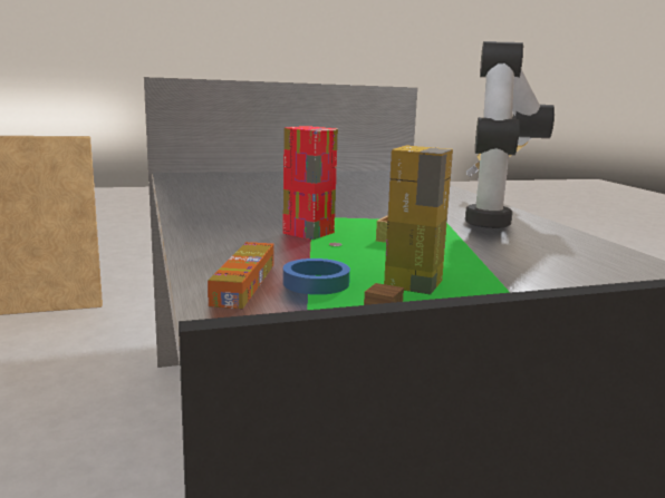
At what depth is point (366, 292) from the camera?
74.6 cm

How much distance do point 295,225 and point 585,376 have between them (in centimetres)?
68.9

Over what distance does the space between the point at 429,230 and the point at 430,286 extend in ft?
0.272

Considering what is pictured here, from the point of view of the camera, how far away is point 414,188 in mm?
829

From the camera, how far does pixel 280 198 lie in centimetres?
151.8

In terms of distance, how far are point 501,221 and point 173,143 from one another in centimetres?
105.3

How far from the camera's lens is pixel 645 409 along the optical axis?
592mm

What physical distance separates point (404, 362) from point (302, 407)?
0.293 feet

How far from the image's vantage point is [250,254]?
2.945 ft

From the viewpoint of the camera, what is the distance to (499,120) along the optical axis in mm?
1247

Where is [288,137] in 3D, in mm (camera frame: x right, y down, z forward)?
(-81, -207, 1116)

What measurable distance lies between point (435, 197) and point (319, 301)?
0.698 feet

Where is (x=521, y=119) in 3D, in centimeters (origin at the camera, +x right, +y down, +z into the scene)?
(42.4, -29.0, 133.4)

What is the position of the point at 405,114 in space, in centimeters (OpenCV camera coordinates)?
(25.0, -46.1, 204.2)

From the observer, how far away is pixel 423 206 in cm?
83.0

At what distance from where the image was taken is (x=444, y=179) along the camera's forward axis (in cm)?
84.0

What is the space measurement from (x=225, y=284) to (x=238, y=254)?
12.3 cm

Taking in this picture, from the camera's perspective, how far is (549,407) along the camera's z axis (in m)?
0.552
